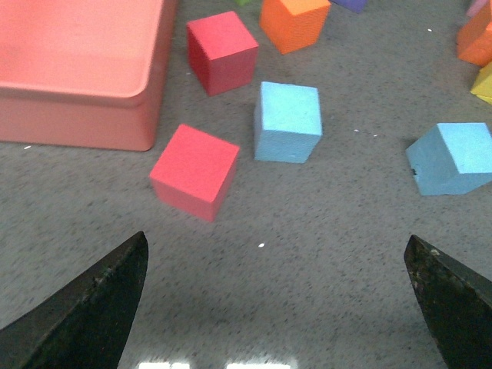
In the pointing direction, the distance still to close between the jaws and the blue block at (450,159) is 20.6 cm.
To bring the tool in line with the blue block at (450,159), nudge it right.
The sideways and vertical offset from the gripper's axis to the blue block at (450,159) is 20.0 cm right and 6.0 cm down.
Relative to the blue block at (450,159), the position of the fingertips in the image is lower.
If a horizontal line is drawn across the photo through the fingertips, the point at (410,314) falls below it.
